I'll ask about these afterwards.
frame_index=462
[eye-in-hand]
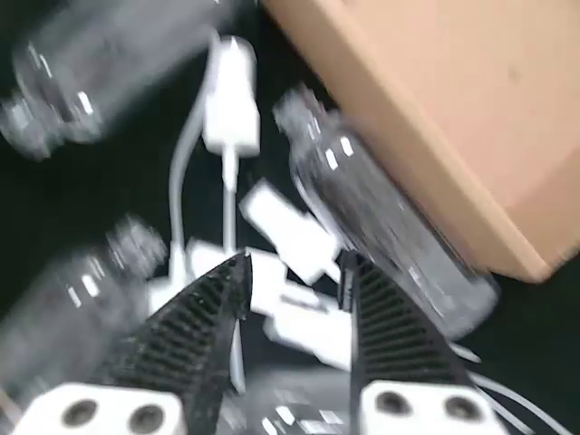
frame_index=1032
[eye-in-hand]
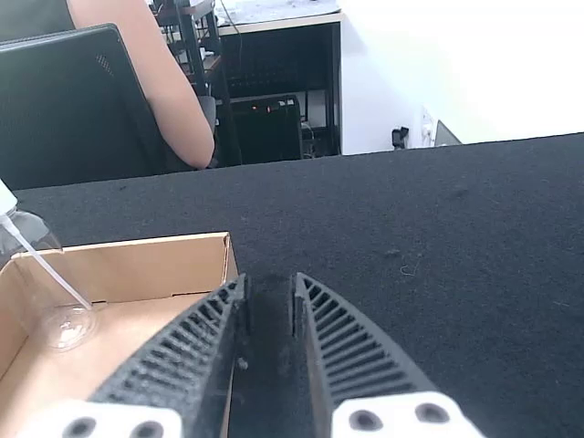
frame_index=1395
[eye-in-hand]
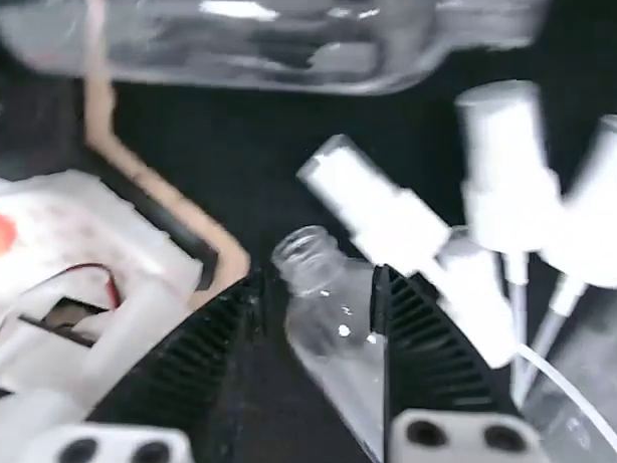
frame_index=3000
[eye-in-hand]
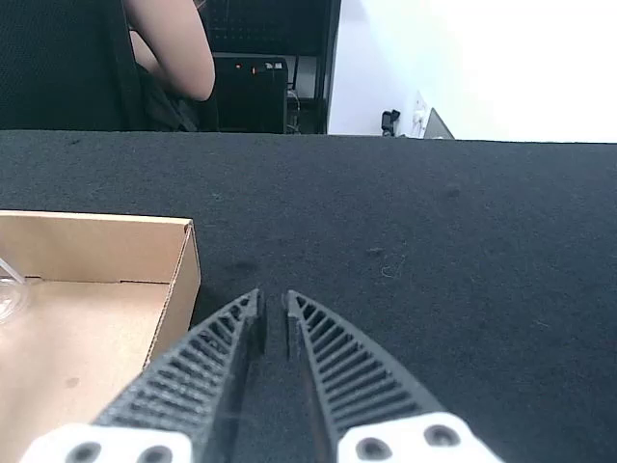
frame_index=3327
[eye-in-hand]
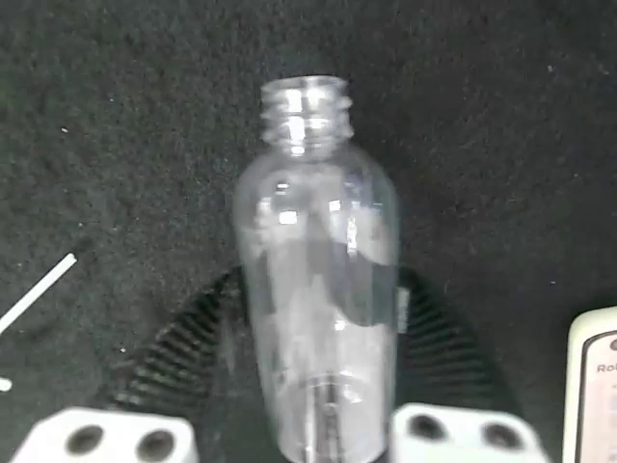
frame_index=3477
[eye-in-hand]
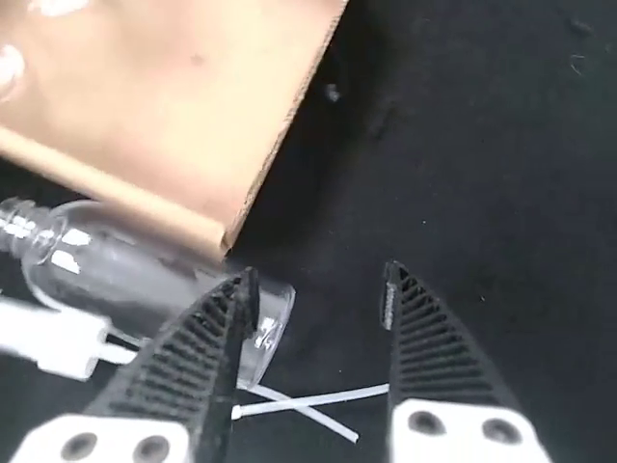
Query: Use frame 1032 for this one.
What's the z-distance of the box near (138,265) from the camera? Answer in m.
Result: 0.270
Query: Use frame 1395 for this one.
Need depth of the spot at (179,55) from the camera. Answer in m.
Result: 0.124
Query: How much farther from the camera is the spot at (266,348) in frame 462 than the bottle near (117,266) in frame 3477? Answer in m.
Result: 0.034
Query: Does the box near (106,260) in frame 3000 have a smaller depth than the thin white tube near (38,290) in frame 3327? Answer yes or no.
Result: No.
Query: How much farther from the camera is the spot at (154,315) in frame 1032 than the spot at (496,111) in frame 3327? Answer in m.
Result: 0.149
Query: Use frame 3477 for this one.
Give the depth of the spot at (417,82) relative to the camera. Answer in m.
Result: 0.217
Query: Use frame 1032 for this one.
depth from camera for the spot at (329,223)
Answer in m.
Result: 0.327
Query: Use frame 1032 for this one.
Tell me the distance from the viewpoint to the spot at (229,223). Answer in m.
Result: 0.348
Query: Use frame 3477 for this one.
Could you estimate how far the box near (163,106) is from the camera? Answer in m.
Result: 0.193
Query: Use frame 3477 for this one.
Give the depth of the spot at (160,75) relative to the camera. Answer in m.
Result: 0.195
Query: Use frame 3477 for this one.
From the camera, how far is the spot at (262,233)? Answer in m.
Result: 0.194
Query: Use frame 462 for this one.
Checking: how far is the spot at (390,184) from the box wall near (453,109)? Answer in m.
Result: 0.051
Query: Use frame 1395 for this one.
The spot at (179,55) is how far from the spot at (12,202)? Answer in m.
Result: 0.075
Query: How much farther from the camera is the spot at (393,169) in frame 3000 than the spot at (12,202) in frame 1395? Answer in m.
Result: 0.217
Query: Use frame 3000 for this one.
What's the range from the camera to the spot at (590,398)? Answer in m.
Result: 0.222
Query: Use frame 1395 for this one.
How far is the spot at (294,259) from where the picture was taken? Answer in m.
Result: 0.152
